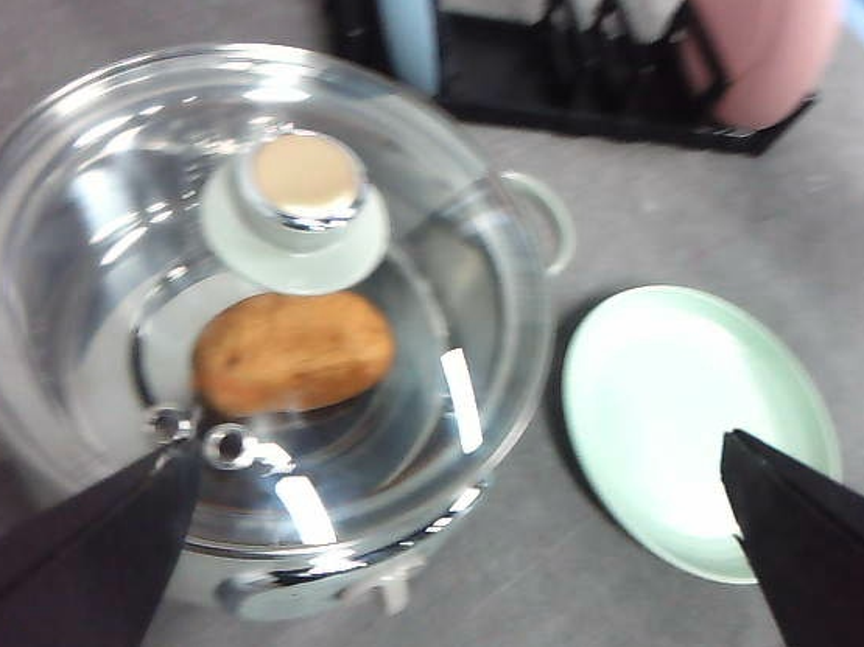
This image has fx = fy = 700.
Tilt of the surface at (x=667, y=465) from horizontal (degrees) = 1
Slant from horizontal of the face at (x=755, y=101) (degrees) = 72
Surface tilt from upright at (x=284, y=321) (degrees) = 83
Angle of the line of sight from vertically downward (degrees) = 31
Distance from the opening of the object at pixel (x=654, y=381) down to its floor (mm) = 23
